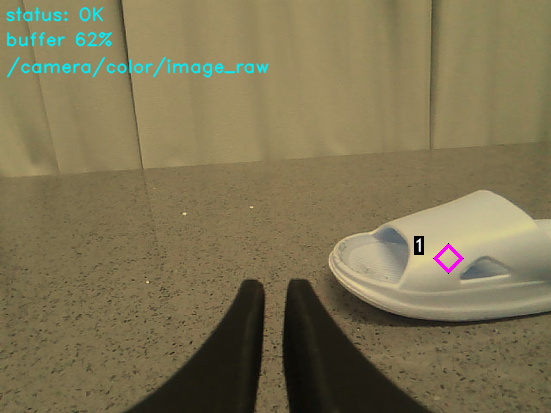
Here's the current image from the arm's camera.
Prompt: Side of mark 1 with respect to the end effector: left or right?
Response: right

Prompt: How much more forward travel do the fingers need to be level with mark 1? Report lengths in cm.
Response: 13.0 cm

